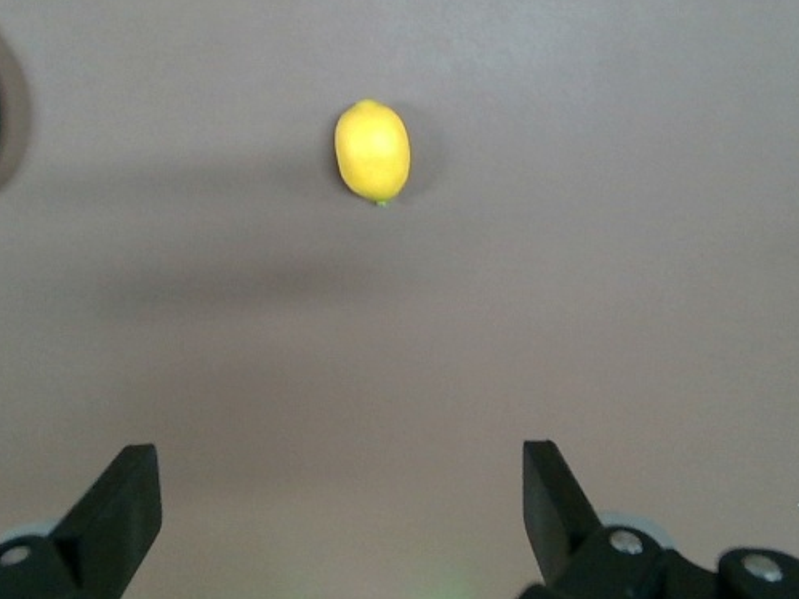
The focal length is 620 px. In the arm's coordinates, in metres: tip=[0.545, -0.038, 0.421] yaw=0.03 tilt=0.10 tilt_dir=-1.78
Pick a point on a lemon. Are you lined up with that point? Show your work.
Lemon: at (370, 138)
Where the gripper would land: (376, 200)
Error right in the picture ~ -0.003 m
Error up in the picture ~ 0.055 m
Picture right, in the arm's axes = (cos(yaw), sin(yaw)) = (cos(0.03), sin(0.03)) = (1.000, 0.030)
Picture up, in the arm's axes = (-sin(yaw), cos(yaw)) = (-0.030, 1.000)
Move = error right * picture right + error up * picture up = -0.003 * (1.000, 0.030) + 0.055 * (-0.030, 1.000) = (-0.005, 0.055) m
Goal = tip + move = (0.545, -0.038) + (-0.005, 0.055) = (0.540, 0.017) m
Distance to move = sqrt((-0.005)**2 + 0.055**2) = 0.055 m
Lined up (within 0.02 m)? 0.055 >= 0.02, so no
